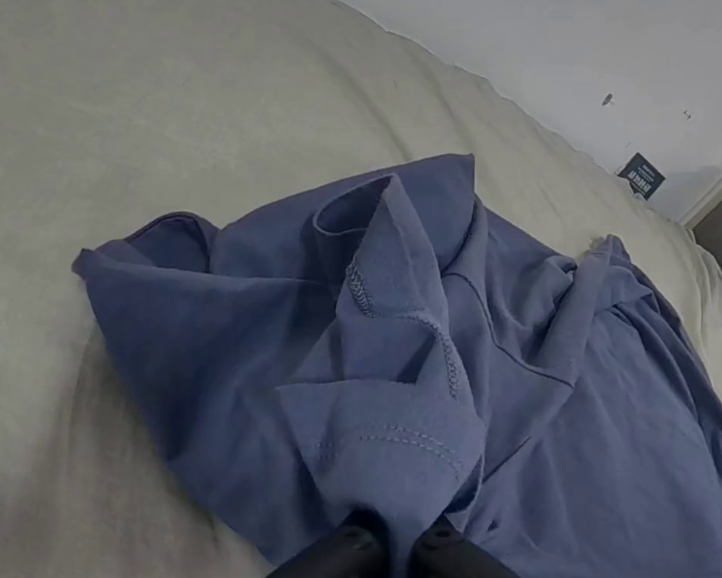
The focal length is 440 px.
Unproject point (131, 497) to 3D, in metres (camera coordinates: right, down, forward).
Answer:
(-0.074, 0.063, 0.115)

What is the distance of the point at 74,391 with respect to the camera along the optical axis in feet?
0.415

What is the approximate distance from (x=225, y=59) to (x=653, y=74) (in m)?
1.249

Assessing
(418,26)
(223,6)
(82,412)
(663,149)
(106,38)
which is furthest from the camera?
(663,149)

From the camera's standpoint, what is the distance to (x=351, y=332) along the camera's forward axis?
4.68 inches

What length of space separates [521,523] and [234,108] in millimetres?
312

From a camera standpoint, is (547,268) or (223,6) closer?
(547,268)

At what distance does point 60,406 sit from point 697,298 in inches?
34.96

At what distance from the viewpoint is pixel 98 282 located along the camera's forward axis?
0.136m

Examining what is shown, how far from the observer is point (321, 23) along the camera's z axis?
0.582m

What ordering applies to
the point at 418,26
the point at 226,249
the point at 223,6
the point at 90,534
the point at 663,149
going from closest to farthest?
1. the point at 90,534
2. the point at 226,249
3. the point at 223,6
4. the point at 418,26
5. the point at 663,149

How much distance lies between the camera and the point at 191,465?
0.407 feet

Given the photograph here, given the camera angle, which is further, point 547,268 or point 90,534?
point 547,268

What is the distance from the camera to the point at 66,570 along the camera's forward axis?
3.55 inches

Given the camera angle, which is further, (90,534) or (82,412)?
(82,412)

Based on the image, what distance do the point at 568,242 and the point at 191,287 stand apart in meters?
0.413

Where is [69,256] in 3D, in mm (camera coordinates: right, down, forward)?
(-122, -16, 157)

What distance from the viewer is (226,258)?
0.173 m

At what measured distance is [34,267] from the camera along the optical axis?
14.6cm

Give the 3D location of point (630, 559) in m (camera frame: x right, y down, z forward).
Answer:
(0.150, 0.151, 0.181)

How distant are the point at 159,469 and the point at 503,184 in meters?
0.423

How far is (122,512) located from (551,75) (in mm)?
1293

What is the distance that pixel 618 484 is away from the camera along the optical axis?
0.213 meters
